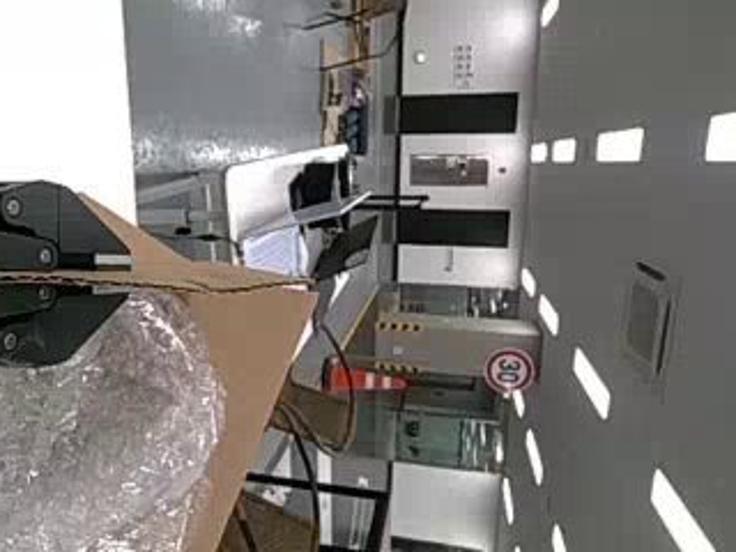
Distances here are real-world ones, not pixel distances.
Between pixel (580, 238) and pixel (734, 378), how far is it?
~10.6 feet
Camera-wise, pixel (221, 81) or pixel (704, 88), which is closer?
pixel (221, 81)
Pixel (221, 81) from pixel (702, 97), distance?
~10.0 feet
If I drew a straight line from pixel (334, 198) to pixel (704, 88), how long would it be?
~10.1 feet
Find the distance between pixel (334, 198) and the camera.
~4.9 feet
